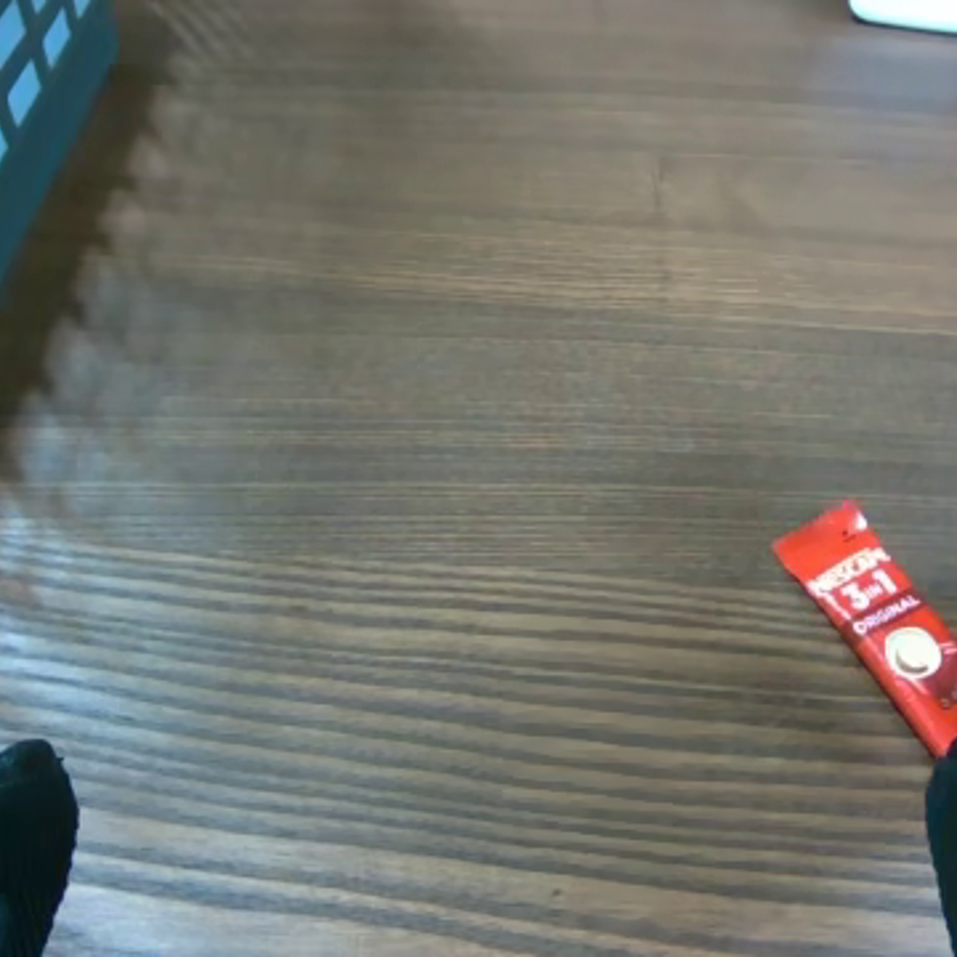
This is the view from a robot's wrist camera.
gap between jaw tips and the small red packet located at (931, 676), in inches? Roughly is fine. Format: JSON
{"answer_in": 9}
